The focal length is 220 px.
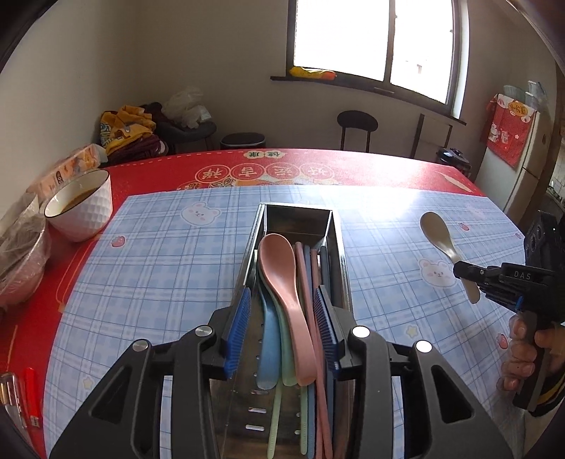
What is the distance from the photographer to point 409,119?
3.741 ft

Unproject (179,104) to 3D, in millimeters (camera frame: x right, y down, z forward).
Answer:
(-468, -604, 799)

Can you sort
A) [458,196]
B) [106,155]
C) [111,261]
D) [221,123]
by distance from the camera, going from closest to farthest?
1. [111,261]
2. [458,196]
3. [106,155]
4. [221,123]

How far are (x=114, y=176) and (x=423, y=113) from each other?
5.692 feet

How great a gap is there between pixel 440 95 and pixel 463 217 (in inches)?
63.48

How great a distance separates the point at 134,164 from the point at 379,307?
63.6 centimetres

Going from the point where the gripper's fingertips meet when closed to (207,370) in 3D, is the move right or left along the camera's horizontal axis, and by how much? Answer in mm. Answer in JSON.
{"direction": "left", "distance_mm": 25}

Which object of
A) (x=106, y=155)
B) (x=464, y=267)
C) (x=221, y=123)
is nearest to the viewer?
(x=464, y=267)

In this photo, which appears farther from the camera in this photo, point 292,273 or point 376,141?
point 376,141

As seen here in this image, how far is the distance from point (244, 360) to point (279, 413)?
0.055 metres

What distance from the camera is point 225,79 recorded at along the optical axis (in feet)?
3.031

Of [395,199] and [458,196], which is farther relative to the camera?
[458,196]

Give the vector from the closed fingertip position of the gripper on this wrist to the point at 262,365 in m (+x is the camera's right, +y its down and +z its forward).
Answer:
(-0.014, 0.066, 0.015)

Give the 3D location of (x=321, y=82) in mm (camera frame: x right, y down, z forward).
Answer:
(226, -851, 983)

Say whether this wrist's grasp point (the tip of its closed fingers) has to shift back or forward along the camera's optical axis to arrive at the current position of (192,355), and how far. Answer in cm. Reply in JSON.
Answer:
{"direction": "back", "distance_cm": 6.8}

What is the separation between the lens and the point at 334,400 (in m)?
0.132

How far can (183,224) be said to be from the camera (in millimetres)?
293

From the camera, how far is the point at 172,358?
2.52 inches

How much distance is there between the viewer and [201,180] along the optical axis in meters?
0.397

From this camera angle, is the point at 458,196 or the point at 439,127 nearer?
the point at 458,196

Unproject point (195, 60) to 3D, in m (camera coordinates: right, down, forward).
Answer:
(-0.459, -0.932, 0.818)

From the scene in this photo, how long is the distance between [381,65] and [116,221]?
1635 millimetres

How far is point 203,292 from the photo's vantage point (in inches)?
8.31

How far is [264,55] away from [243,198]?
40.67 inches

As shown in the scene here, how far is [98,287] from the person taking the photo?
0.646 feet

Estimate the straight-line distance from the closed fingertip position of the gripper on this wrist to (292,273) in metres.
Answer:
0.075

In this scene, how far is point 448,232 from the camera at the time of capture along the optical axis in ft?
0.759
